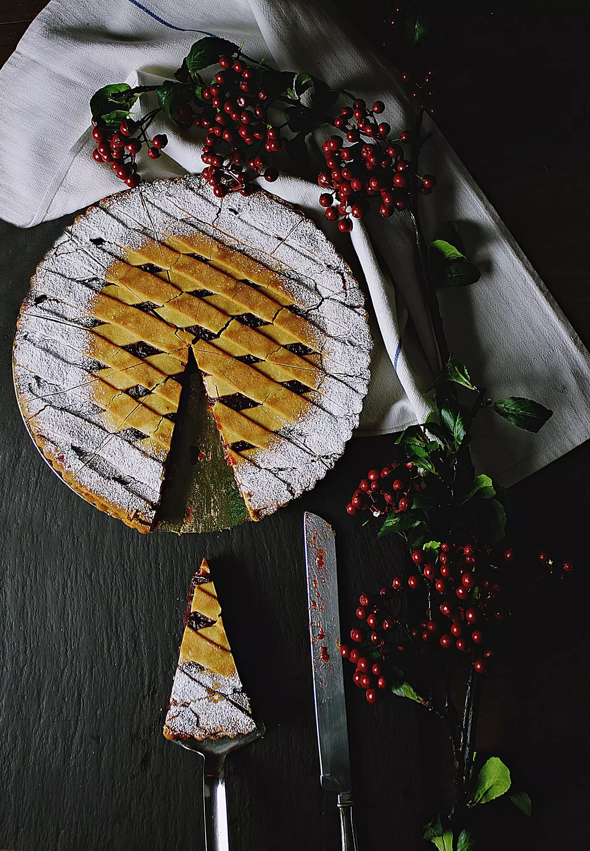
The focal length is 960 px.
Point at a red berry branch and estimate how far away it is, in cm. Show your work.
Position in the image: (442, 572)
Opposite edges: (429, 837), (453, 361)
Size in pixels = √((453 - 429)² + (837 - 361)²) = 477 px
Actual size ≈ 33.8 cm
Depth = focal length · actual size / size in pixels = 960 · 33.8 / 477 = 68.0 cm
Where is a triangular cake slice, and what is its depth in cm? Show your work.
Position in the image: (206, 674)
Opposite edges: (202, 560), (209, 737)
Size in pixels = √((209 - 202)² + (737 - 560)²) = 177 px
Actual size ≈ 13.2 cm
Depth = focal length · actual size / size in pixels = 960 · 13.2 / 177 = 71.6 cm
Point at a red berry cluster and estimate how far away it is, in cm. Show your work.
Position in the image: (442, 617)
Opposite edges: (344, 658), (543, 550)
Size in pixels = √((543 - 344)² + (658 - 550)²) = 226 px
Actual size ≈ 15.8 cm
Depth = focal length · actual size / size in pixels = 960 · 15.8 / 226 = 67.1 cm
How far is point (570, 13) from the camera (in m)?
0.829
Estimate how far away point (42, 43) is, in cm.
78.5
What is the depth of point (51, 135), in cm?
78.8
